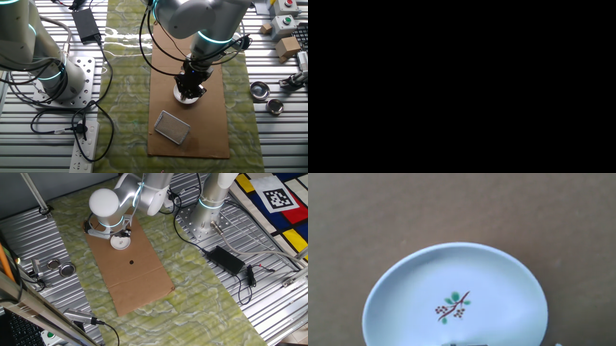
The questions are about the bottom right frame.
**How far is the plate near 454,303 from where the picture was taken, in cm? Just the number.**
23.3

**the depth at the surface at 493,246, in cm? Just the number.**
24.0

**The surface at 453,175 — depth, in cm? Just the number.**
21.6

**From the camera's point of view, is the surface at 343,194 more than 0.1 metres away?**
yep

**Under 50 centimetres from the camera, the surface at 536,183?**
yep

